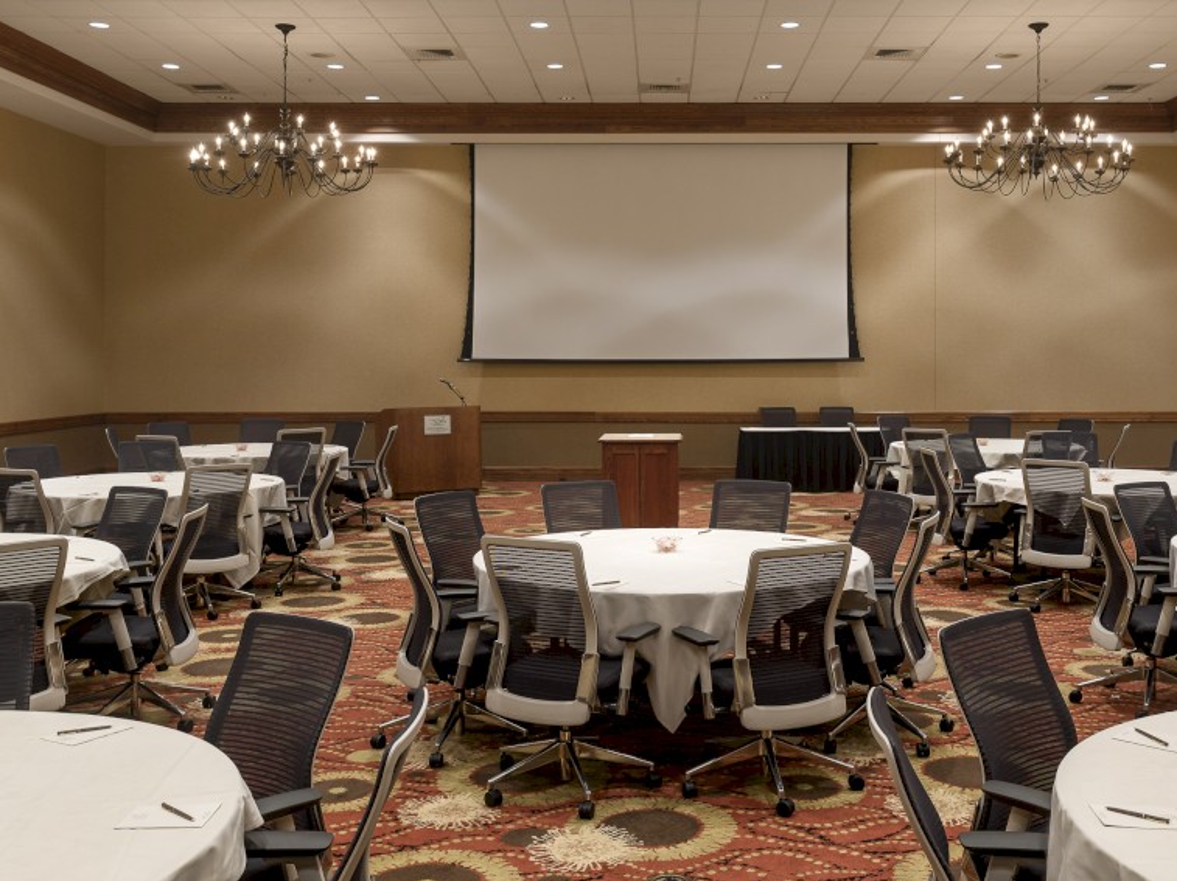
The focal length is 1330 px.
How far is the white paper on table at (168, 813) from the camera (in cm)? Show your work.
Endpoints: (125, 814), (217, 810)
Physical size ~ 17.2 cm
Apparent size = sqrt((217 - 125)**2 + (814 - 810)**2) = 92 px
Distance = focal length * physical size / apparent size = 1330 * 17.2 / 92 = 248.7 cm
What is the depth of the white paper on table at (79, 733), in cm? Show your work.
Endpoints: (43, 739), (125, 728)
Physical size ~ 19.1 cm
Apparent size = sqrt((125 - 43)**2 + (739 - 728)**2) = 83 px
Distance = focal length * physical size / apparent size = 1330 * 19.1 / 83 = 306.1 cm
